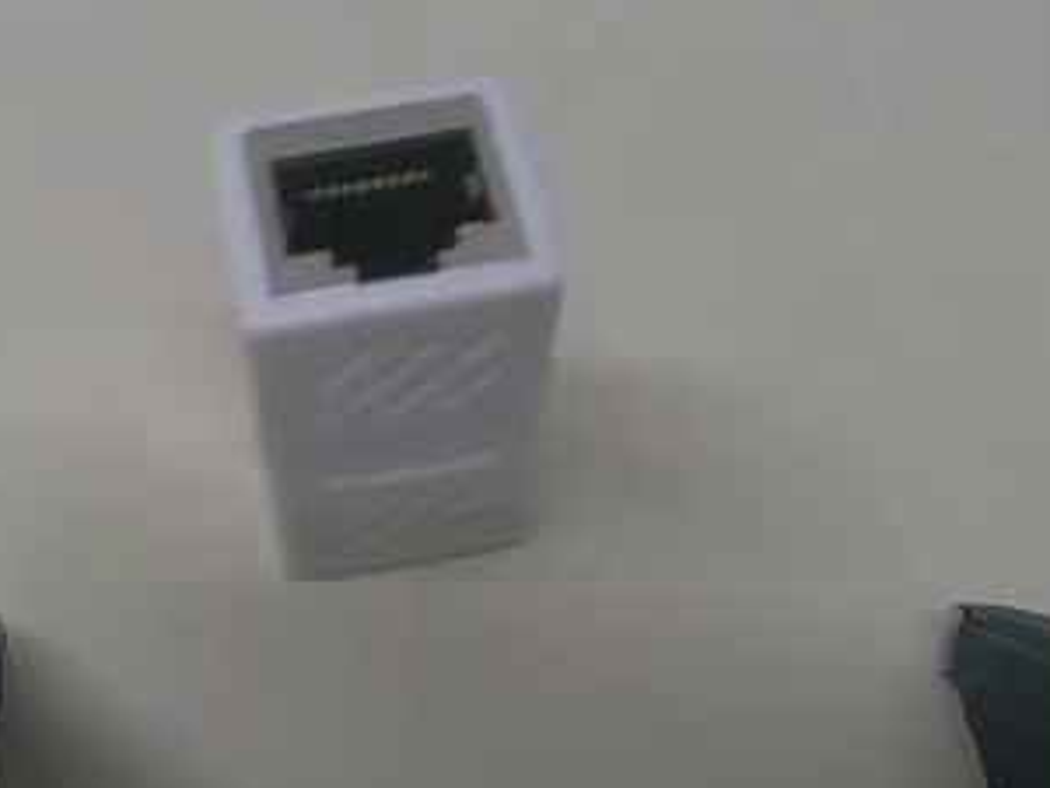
Q1. the white coupler, width
A1. It's about 0.7 inches across.

Q2. Along the viewing direction, how far away is the white coupler?
A2. Looks like 3.2 inches.

